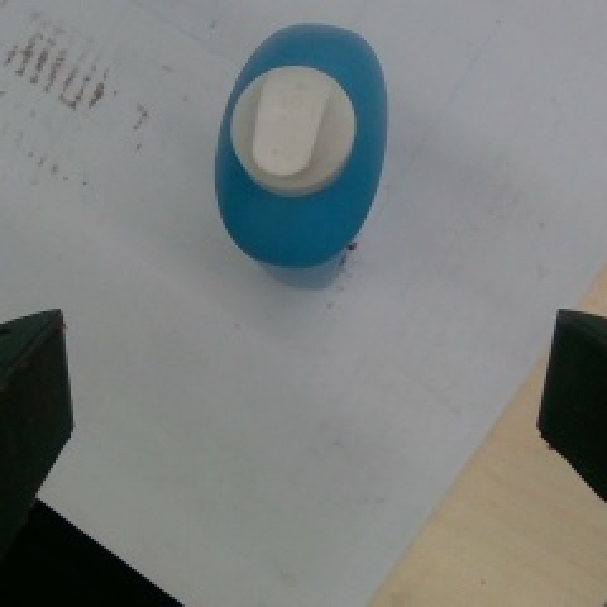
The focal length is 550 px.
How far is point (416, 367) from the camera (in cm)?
32.2
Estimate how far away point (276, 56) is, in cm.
16.3
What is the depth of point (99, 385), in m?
0.349
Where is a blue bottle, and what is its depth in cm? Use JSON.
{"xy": [302, 130], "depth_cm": 13.4}
